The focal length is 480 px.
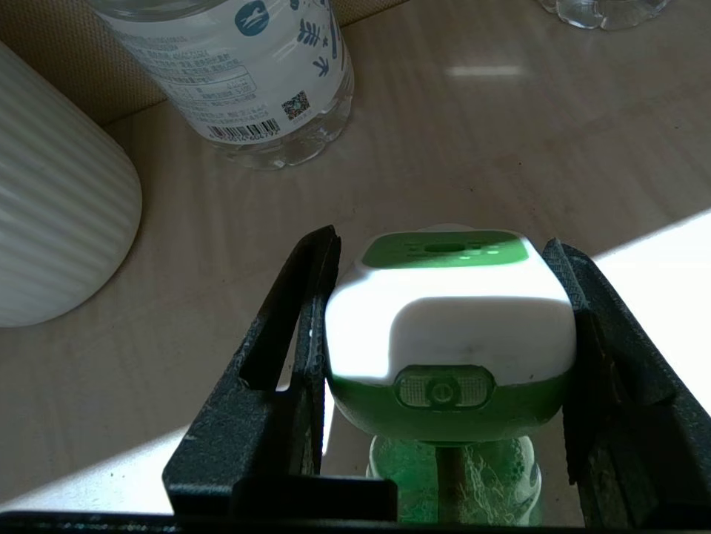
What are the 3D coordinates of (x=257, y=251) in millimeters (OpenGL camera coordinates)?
(-39, 6, -197)

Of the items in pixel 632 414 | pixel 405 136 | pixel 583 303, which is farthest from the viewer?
pixel 405 136

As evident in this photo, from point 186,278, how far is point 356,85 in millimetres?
110

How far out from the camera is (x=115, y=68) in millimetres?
209

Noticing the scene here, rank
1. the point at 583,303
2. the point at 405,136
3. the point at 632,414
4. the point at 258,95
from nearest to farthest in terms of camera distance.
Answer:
the point at 632,414 → the point at 583,303 → the point at 258,95 → the point at 405,136

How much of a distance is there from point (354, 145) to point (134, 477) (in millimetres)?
152

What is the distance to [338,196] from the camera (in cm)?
19.7

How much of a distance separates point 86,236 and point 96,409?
2.61 inches

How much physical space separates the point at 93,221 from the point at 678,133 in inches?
8.88

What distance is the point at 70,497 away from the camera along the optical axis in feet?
0.601

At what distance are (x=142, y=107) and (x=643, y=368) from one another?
23.4 cm

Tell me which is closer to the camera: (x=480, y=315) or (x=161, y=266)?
(x=480, y=315)

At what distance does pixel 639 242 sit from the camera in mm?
164

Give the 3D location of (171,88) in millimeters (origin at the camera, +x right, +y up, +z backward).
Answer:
(-58, 57, -158)

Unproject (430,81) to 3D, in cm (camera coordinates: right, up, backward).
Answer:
(3.3, 8.0, -20.4)

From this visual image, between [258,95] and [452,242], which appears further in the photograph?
[258,95]

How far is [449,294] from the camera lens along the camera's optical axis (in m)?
0.082

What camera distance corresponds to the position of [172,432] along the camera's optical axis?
0.182 metres

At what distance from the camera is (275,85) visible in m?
0.158

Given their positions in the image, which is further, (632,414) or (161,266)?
(161,266)

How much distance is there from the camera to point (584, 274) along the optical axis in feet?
0.315

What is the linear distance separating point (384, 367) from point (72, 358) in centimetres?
16.9

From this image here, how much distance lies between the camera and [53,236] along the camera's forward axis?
0.175 m
